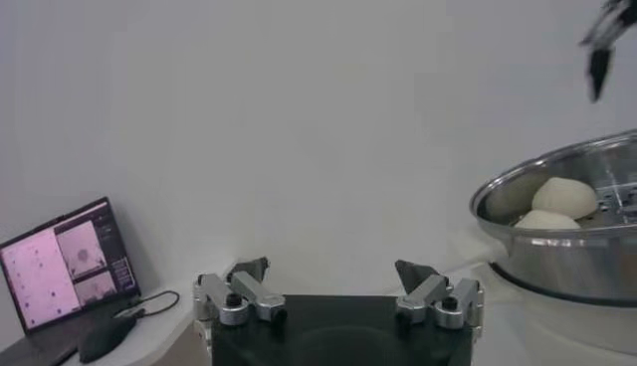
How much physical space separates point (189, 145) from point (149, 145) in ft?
0.355

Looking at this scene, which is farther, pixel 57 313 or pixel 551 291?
pixel 57 313

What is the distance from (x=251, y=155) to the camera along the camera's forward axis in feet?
2.507

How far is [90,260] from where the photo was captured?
837 millimetres

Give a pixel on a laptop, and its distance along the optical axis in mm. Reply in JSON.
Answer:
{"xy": [65, 264], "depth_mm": 855}

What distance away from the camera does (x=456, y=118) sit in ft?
2.228

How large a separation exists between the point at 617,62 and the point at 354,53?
0.497 meters

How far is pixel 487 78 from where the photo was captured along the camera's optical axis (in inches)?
25.90

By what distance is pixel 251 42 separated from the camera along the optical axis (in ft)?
2.393

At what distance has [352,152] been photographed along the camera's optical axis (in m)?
0.724

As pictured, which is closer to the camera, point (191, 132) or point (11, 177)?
point (191, 132)

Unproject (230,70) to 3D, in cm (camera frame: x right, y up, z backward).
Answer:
(-20.1, 26.9, -74.6)

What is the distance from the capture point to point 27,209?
0.897 m

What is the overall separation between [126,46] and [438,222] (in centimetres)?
83.6

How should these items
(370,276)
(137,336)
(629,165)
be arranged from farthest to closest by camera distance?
(370,276), (137,336), (629,165)

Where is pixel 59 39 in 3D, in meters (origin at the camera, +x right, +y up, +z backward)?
(-0.648, 0.372, -0.813)

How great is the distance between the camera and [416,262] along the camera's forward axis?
73.1 cm

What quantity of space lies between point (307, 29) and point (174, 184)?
0.481 metres
